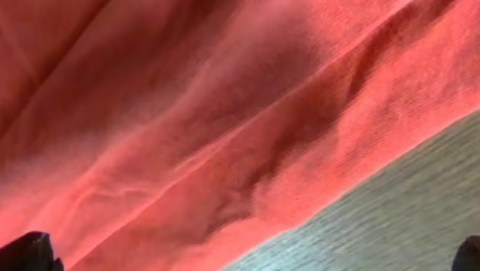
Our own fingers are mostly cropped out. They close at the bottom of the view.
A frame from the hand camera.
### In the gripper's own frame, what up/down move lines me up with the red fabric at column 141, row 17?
35 millimetres up

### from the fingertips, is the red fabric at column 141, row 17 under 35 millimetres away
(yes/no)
no

